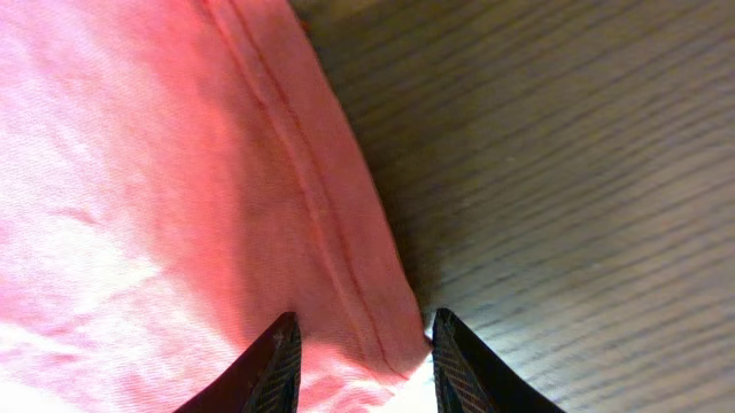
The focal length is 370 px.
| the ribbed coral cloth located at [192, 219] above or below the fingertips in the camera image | Above |
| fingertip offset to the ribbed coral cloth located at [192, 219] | Left 48 millimeters / up 24 millimeters / forward 20 millimeters |
